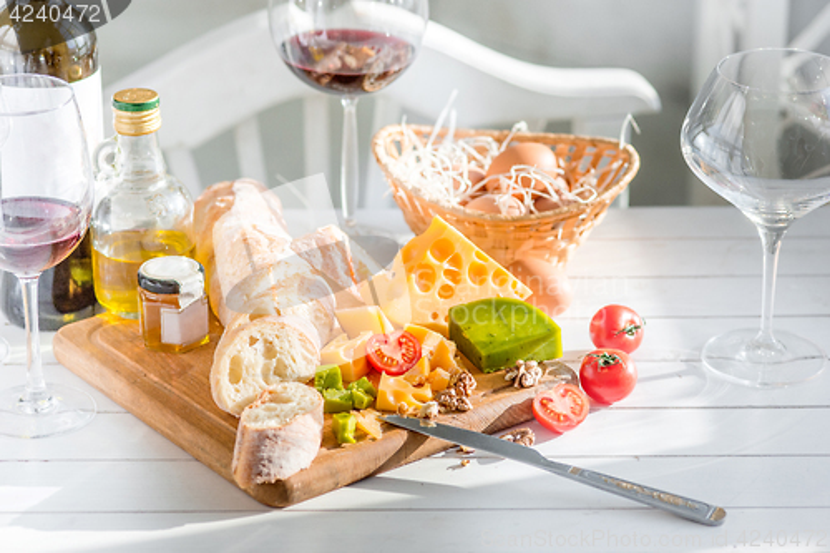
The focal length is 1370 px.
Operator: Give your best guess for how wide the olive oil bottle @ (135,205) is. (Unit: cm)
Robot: 6.9 centimetres
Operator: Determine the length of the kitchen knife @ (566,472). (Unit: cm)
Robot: I'd guess 22.0 centimetres.
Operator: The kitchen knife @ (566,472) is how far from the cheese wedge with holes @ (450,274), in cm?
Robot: Around 22.1 centimetres, point to point.
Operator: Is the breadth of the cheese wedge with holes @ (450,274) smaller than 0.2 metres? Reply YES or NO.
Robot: YES
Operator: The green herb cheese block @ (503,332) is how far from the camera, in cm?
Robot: About 98.5 centimetres.
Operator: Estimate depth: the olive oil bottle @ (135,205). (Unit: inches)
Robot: Close to 40.0 inches.
